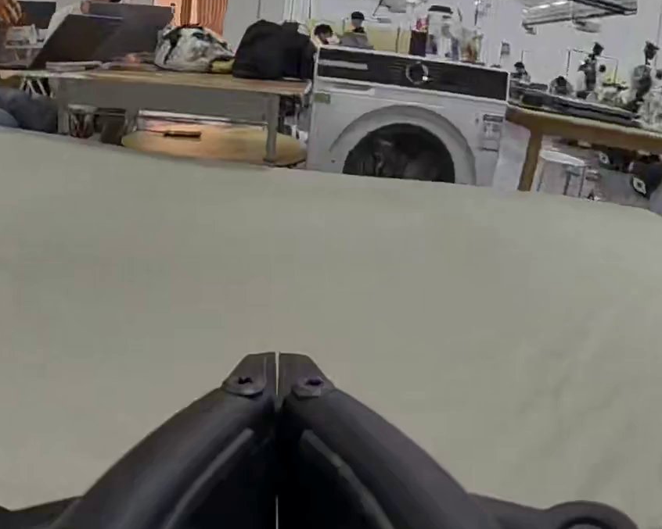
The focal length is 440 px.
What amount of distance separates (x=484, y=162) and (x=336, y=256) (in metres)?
0.878

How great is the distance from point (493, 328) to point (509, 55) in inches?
324.60

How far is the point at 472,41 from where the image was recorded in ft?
4.073

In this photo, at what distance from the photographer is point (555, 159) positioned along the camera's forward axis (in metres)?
2.179

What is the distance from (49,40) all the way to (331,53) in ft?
2.616

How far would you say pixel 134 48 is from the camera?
1.262 meters

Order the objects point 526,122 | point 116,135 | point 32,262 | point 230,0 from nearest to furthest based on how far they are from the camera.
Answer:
point 32,262 → point 526,122 → point 116,135 → point 230,0

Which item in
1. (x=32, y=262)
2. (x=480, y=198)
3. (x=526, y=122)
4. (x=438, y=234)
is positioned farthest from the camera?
(x=526, y=122)

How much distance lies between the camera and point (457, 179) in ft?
4.275

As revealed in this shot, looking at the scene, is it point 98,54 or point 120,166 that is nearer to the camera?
point 120,166

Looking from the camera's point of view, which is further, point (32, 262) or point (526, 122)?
point (526, 122)

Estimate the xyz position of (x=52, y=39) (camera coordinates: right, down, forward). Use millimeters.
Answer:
(-746, -575, 916)

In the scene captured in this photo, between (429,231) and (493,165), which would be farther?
(493,165)

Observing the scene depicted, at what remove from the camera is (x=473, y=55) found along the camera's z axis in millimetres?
1263

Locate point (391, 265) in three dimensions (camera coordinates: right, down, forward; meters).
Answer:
(0.078, 0.002, 0.573)

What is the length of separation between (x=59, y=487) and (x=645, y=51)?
18.888 ft

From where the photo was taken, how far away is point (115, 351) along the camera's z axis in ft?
1.101

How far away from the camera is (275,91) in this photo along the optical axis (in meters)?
0.998

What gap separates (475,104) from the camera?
1.186 m

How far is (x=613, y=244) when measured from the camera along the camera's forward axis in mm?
737

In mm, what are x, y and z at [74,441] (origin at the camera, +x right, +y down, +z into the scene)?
(-158, 124, 246)

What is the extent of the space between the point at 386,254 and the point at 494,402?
0.288 m

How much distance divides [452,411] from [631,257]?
1.861 ft
